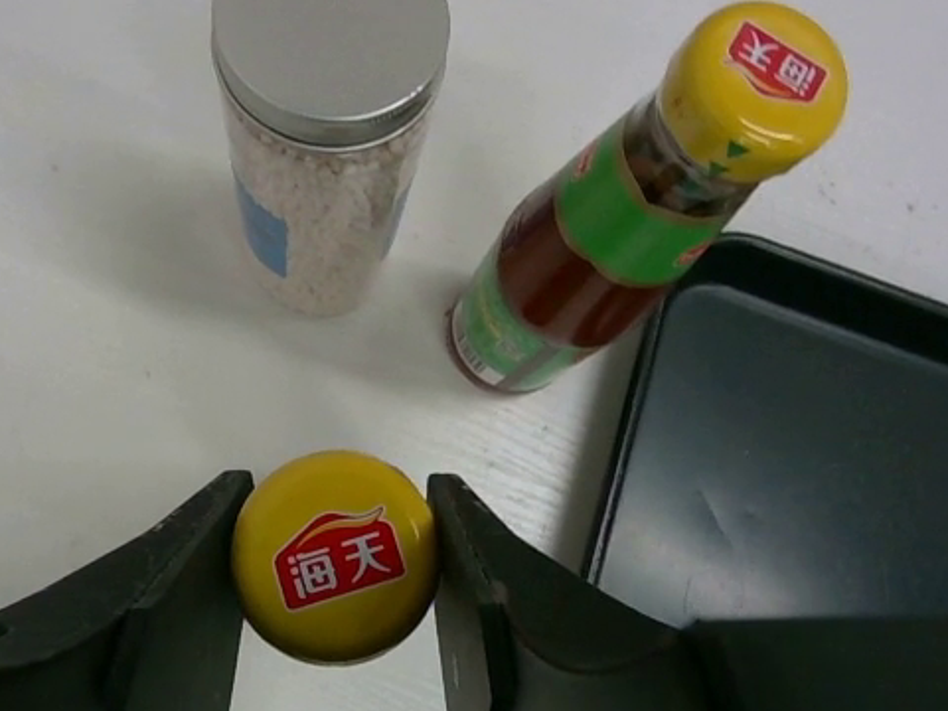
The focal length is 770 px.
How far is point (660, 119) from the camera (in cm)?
15.7
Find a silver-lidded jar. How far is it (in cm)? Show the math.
Location: (328, 8)
Endpoints: (226, 118), (427, 118)
Span in the image = 427 - 226 = 201 px
Actual span ≈ 5.1 cm
Depth = focal length × actual span / span in the image = 770 × 5.1 / 201 = 19.5 cm
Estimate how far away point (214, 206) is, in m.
0.33
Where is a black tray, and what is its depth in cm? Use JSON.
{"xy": [810, 465], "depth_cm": 33.3}
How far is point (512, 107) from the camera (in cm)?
35.2
